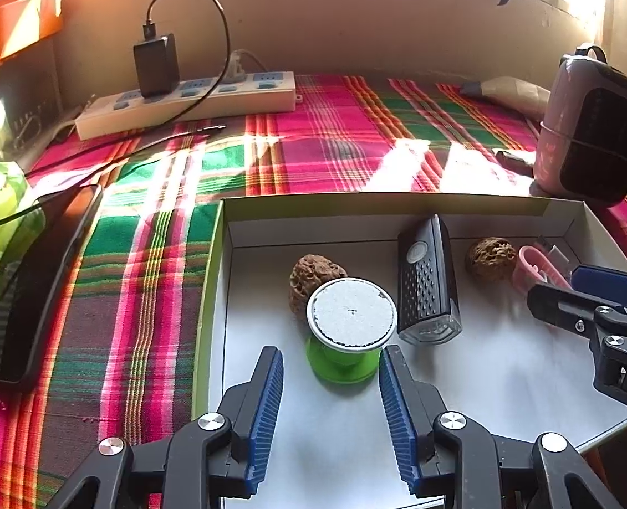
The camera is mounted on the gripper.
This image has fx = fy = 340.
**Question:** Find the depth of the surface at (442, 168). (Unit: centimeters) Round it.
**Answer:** In this image, the depth of the surface at (442, 168) is roughly 26 cm.

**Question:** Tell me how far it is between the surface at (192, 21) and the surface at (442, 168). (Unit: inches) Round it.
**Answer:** The real-world distance between the surface at (192, 21) and the surface at (442, 168) is approximately 16 in.

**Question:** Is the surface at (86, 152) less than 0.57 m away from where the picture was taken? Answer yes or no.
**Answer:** yes

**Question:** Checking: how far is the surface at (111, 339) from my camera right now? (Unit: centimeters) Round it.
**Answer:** The surface at (111, 339) sits 15 cm from the camera.

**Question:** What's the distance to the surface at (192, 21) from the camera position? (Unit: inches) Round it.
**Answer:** The depth of the surface at (192, 21) is 15 in.

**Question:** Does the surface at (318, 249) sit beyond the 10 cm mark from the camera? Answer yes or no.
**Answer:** yes

